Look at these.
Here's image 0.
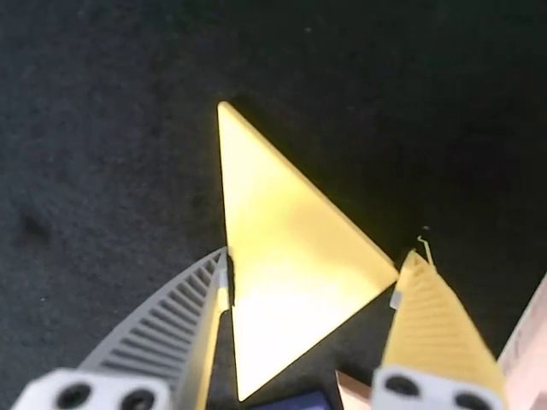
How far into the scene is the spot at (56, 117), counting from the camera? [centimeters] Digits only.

10.5

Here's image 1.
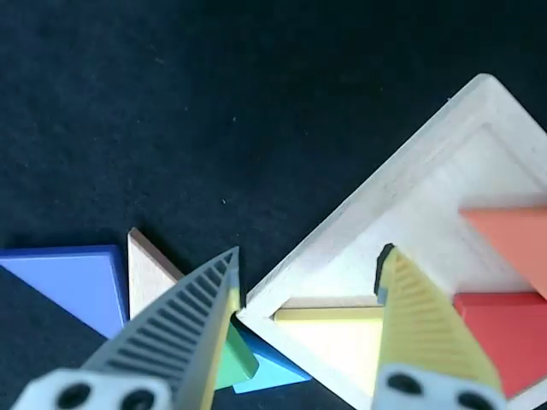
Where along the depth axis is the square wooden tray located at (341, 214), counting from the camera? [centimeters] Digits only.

13.7

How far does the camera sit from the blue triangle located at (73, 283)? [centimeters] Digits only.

15.4

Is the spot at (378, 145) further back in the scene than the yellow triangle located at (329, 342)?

no

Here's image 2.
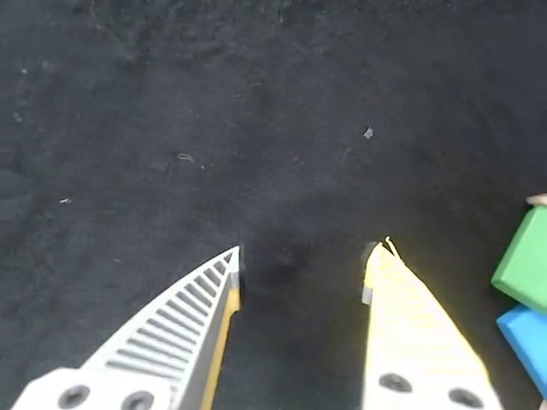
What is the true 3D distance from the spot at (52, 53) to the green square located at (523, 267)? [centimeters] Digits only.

19.1

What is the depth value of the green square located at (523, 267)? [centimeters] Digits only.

14.0

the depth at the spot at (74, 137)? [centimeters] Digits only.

14.6

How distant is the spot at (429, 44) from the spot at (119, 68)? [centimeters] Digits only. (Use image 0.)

7.5

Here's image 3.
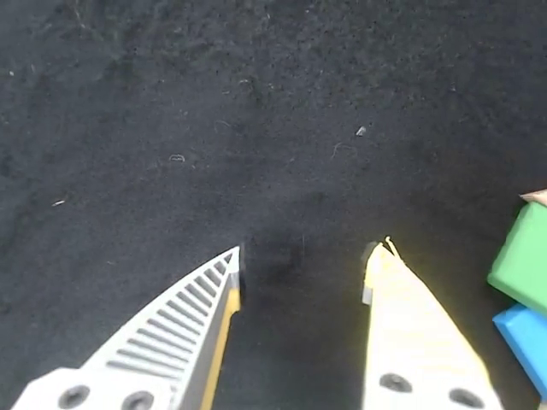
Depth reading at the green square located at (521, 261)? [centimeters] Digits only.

13.9

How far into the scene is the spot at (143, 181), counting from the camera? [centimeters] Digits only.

14.5

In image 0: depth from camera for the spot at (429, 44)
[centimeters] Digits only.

9.0

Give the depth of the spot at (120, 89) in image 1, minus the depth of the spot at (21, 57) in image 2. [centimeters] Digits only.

-2.0

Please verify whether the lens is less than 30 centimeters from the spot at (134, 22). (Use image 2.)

yes

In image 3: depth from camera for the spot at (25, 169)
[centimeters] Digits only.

14.4

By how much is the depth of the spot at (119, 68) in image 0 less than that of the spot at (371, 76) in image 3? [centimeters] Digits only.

5.2

